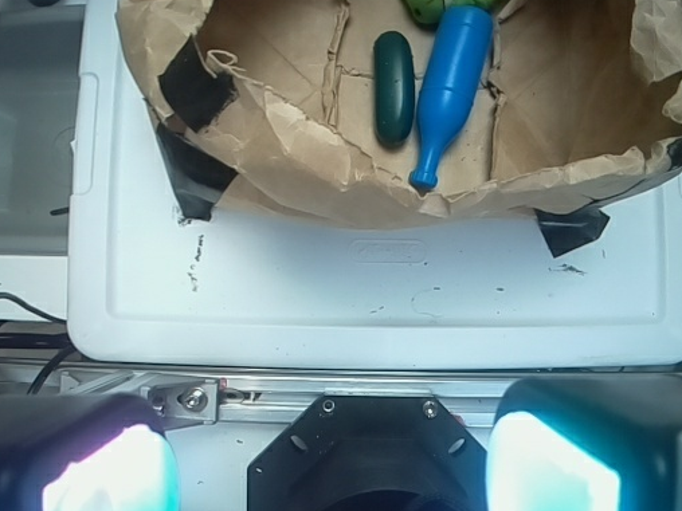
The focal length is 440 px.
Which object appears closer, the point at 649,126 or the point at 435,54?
the point at 649,126

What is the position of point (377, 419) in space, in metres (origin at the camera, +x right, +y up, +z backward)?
(0.022, -0.096, -0.260)

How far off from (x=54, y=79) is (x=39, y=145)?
0.054 metres

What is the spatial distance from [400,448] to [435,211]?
0.508ft

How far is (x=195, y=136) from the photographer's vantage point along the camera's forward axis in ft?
0.578

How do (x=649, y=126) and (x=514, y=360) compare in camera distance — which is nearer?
(x=649, y=126)

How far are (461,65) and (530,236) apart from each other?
11.5 cm

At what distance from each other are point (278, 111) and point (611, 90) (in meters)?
0.198

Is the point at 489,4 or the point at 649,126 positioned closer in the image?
the point at 649,126

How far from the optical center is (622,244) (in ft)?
0.944

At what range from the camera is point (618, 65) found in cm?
24.2

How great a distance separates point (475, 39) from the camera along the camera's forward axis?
0.267 metres

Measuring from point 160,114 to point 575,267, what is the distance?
257 mm

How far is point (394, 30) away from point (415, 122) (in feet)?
0.216

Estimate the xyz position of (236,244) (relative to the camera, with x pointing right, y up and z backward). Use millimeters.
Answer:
(-66, 7, -281)

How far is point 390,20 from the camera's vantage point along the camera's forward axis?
0.967ft

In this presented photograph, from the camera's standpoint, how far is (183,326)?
0.274m

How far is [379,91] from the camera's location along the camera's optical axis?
27.7 cm

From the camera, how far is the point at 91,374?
27.5 centimetres

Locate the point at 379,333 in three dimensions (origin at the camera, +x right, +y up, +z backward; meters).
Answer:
(0.024, -0.048, -0.277)

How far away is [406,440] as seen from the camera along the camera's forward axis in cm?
25.6
